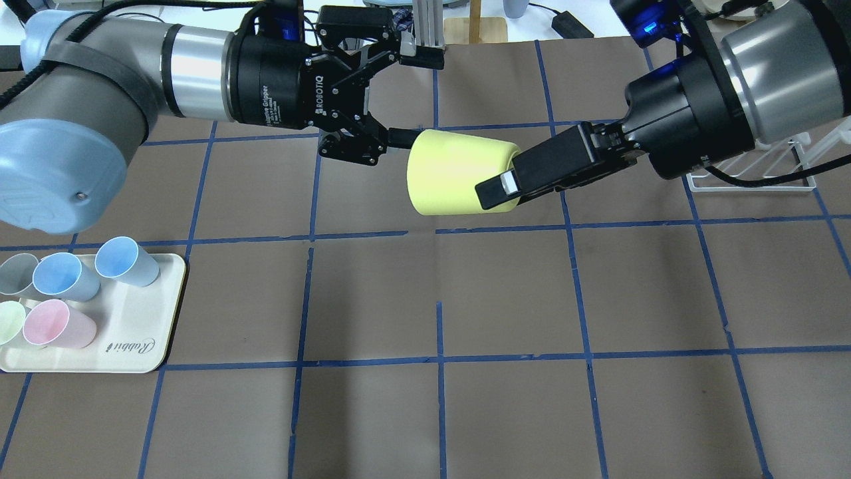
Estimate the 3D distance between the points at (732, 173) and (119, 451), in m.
1.189
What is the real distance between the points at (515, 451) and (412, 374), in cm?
20.0
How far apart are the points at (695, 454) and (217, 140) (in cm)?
105.8
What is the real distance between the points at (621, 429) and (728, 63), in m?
0.612
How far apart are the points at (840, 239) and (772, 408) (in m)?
0.347
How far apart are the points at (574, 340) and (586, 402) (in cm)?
10.0
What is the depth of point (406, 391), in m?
0.769
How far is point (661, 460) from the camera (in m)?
0.707
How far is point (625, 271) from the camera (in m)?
0.831
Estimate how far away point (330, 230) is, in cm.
89.9
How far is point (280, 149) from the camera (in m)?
0.986
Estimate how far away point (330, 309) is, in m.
0.831
